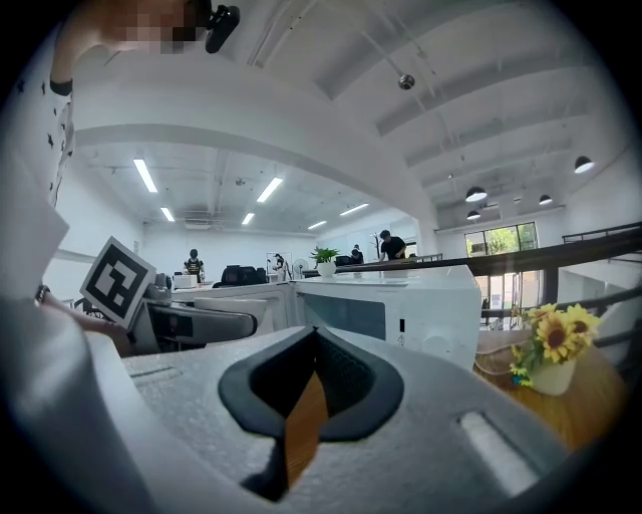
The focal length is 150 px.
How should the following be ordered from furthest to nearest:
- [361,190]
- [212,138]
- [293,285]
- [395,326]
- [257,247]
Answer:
[257,247], [361,190], [212,138], [293,285], [395,326]

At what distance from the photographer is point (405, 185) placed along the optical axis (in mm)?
3238

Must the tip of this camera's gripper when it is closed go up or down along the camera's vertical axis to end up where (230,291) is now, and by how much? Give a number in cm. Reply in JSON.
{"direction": "down", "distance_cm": 3.8}

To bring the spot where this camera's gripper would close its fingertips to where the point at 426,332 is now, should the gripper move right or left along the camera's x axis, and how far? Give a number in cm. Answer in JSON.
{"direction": "right", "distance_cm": 14.6}

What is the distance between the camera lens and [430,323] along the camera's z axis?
6.21 inches

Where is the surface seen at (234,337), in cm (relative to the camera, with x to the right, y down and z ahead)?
(-8.1, 7.8, 12.4)

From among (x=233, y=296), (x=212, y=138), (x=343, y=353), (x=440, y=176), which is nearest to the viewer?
(x=343, y=353)

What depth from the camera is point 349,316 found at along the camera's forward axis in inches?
22.65

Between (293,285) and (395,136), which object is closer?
(293,285)

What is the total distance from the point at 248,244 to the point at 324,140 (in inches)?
176.76

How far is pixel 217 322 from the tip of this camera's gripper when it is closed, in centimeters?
8.7

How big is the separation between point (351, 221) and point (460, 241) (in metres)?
4.22

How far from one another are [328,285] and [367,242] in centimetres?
519.4

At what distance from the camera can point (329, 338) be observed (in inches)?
3.45

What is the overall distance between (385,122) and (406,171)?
1.48m

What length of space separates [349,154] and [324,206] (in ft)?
10.99

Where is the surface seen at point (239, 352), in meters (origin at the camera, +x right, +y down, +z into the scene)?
(-0.041, 0.050, 0.066)

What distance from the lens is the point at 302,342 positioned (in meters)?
0.09

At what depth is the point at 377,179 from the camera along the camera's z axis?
2.36 meters

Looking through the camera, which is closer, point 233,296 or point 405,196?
point 233,296

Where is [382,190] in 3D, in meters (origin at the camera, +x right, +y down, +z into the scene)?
(1.118, -1.162, 2.435)

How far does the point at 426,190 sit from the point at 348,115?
3707 mm

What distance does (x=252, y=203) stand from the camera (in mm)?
4559

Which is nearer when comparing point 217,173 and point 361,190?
point 361,190

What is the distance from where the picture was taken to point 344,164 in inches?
71.99

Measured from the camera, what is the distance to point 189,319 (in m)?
0.11

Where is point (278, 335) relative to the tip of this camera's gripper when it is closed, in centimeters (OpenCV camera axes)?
(-1.9, -0.3, -1.8)
